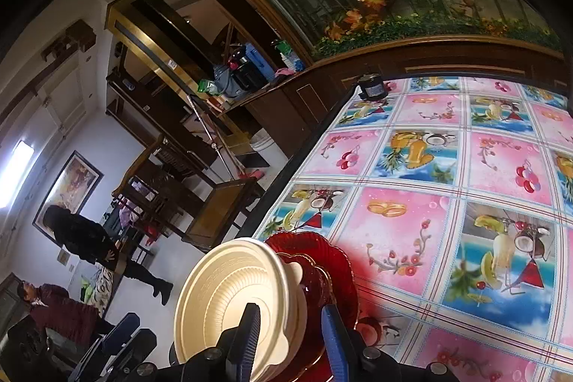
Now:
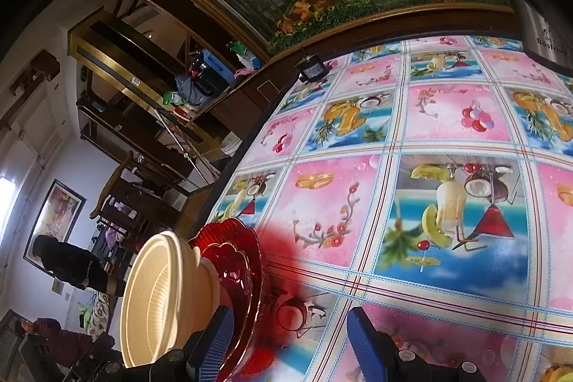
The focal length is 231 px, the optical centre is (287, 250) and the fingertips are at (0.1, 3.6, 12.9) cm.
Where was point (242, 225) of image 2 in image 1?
[325, 241]
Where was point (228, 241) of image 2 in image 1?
[303, 254]
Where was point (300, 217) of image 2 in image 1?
[373, 242]
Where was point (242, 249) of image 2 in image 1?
[321, 265]
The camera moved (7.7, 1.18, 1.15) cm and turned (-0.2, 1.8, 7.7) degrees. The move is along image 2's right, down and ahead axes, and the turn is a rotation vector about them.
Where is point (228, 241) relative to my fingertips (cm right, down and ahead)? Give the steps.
Same point in image 1: (303, 254)
Lens distortion: small
Corrected for the turn = (303, 254) rotated by (0.2, -1.8, -7.7) degrees = (296, 252)
Disparity in x = 296 - 228 = 68 px
Pixels from centre = 296 - 287 = 9 px
Depth = (focal length * move right - pixels from centre * move ahead) / disparity = (231 * 7.7 - 9 * 1.15) / 68 = (1778.7 - 10.35) / 68 = 1768.35 / 68 = 26.0 cm
Right of the camera ~ -6.8 cm
Down from the camera ~ -1.0 cm
Offset = (right, down, depth) - fingertips = (-6.8, -1.0, 26.0) - (0.1, 3.6, 12.9) = (-6.9, -4.6, 13.1) cm
Between the fingers? no
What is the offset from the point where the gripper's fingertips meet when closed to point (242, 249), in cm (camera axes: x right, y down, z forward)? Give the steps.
Same point in image 1: (321, 265)
Lens distortion: small
Corrected for the turn = (321, 265) rotated by (0.2, -1.8, -7.7) degrees = (315, 260)
Disparity in x = 315 - 242 = 73 px
Pixels from centre = 315 - 287 = 28 px
Depth = (focal length * move right - pixels from centre * move ahead) / disparity = (231 * 7.7 - 28 * 1.15) / 73 = (1778.7 - 32.2) / 73 = 1746.5 / 73 = 23.9 cm
Right of the camera = (x - centre x) * depth / focal length = (242 - 287) * 23.9 / 231 = -4.7 cm
Down from the camera = (y - centre y) * depth / focal length = (249 - 250) * 23.9 / 231 = -0.1 cm
Offset = (right, down, depth) - fingertips = (-4.7, -0.1, 23.9) - (0.1, 3.6, 12.9) = (-4.8, -3.7, 11.0) cm
Between the fingers? no
